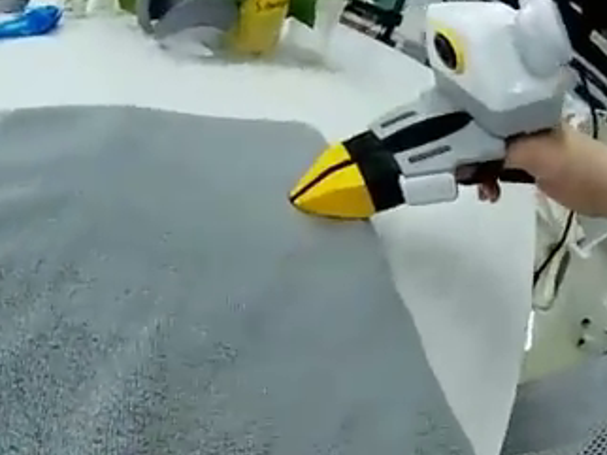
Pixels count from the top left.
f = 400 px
**Question:** How far apart are the spot at 406,74 and the spot at 362,338 in real space, point to point?
(a) 94.4 cm
(b) 178.6 cm
**Answer:** (a) 94.4 cm

**Question:** How far apart are the spot at 279,386 and the spot at 85,68 in real space, point to point?
(a) 131.3 cm
(b) 69.9 cm
(c) 37.2 cm
**Answer:** (c) 37.2 cm

**Question:** How far apart are the spot at 440,250 and the spot at 36,253 in real space, point to point?
(a) 12.1 cm
(b) 2.5 cm
(c) 5.5 cm
(d) 26.6 cm
**Answer:** (d) 26.6 cm

**Question:** Depth to the spot at 406,74, please.
(a) 52.7 cm
(b) 96.8 cm
**Answer:** (b) 96.8 cm

**Question:** How much farther off is the spot at 440,250 than the spot at 524,172?
(a) 2.1 cm
(b) 5.8 cm
(c) 3.5 cm
**Answer:** (b) 5.8 cm

**Question:** What's the distance from my viewpoint to the spot at 85,68?
(a) 34.7 cm
(b) 18.2 cm
(c) 9.5 cm
**Answer:** (a) 34.7 cm

